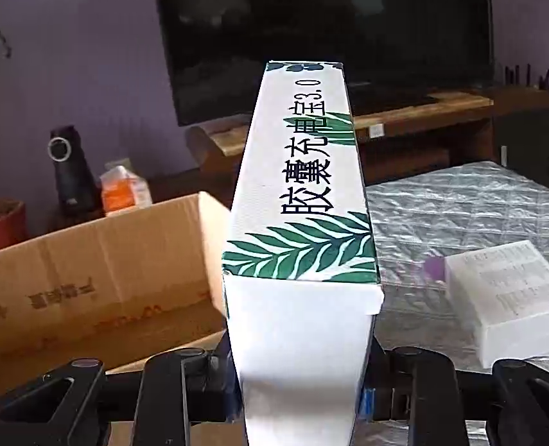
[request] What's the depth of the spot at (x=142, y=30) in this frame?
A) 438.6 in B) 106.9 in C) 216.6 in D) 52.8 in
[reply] D)
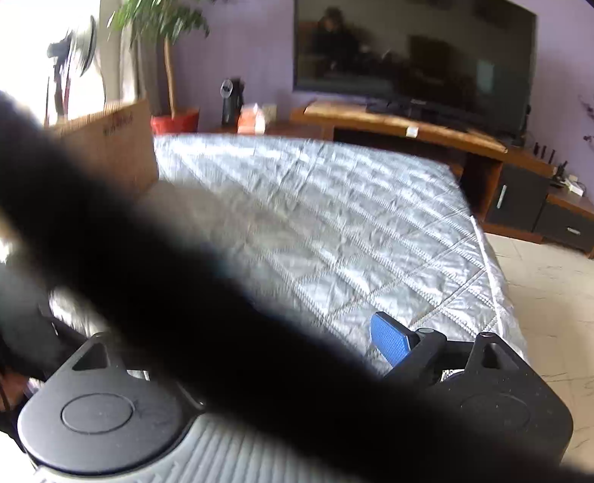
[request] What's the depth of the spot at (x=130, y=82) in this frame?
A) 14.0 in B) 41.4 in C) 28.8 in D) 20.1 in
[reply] B)
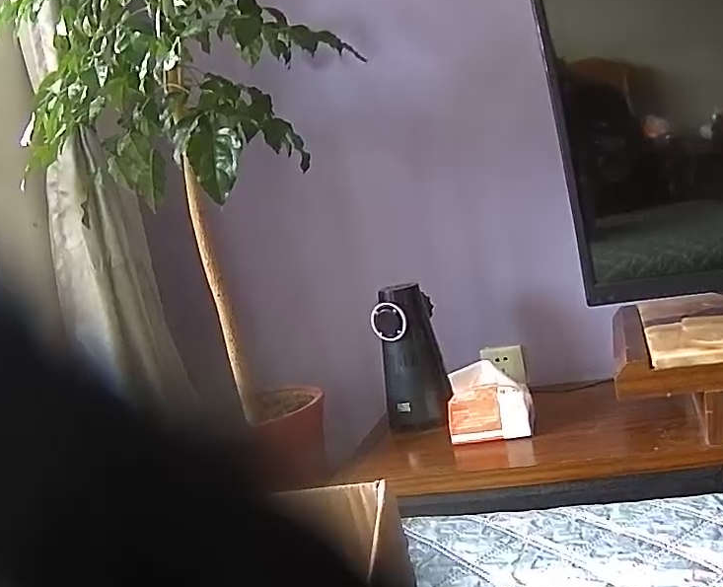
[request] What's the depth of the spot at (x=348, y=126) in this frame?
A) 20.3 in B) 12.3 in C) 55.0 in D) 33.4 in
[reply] C)
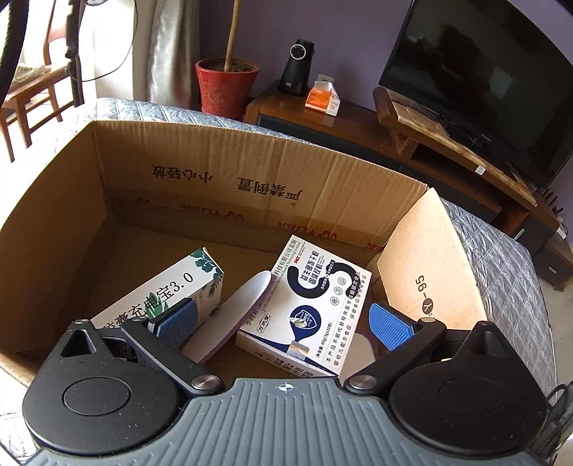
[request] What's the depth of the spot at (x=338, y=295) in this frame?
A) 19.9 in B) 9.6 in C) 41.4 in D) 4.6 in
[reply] B)
